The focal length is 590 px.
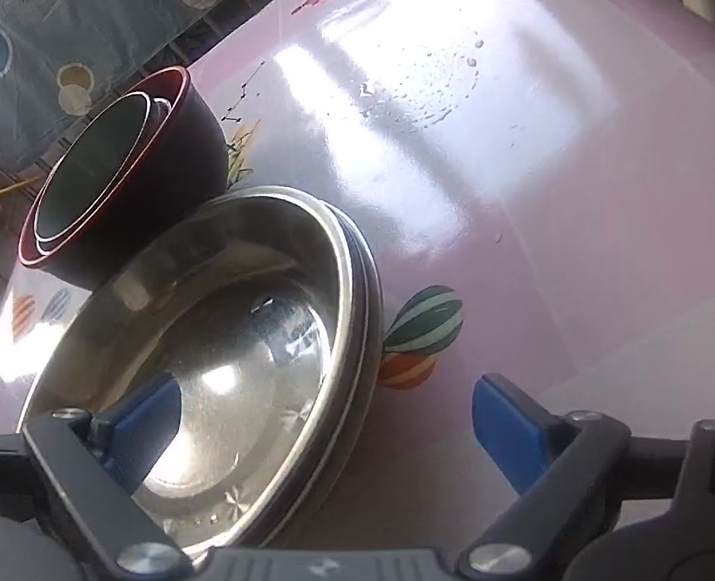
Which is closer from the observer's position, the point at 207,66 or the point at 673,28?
the point at 673,28

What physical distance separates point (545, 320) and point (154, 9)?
187.4 cm

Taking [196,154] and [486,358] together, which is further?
[196,154]

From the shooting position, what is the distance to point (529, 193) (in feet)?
0.82

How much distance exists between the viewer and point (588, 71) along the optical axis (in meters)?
0.26

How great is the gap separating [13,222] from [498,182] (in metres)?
2.39

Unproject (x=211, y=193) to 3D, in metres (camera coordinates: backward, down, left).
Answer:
(-0.346, -0.058, 0.087)

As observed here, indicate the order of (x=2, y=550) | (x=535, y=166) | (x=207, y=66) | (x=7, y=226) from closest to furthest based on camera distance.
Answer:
(x=2, y=550) → (x=535, y=166) → (x=207, y=66) → (x=7, y=226)

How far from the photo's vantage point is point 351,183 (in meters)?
0.32

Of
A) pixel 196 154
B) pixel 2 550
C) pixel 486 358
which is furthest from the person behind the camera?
pixel 196 154

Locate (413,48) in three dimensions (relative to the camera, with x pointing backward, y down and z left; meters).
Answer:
(-0.364, -0.157, -0.038)

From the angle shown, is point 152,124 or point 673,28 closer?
point 673,28

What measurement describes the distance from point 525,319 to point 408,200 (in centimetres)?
9.8

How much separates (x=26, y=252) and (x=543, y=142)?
312mm

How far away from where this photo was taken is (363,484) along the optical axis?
0.22 metres

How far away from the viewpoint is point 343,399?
185 mm

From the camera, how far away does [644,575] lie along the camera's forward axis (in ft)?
0.17

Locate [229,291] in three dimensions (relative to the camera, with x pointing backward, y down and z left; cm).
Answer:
(-29.8, 0.1, 6.5)

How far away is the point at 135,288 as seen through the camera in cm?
31.0

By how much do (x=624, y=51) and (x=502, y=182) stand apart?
96 millimetres

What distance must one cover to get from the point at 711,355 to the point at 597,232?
70 mm

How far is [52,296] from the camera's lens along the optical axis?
48.1 centimetres

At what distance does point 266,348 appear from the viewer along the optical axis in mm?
259
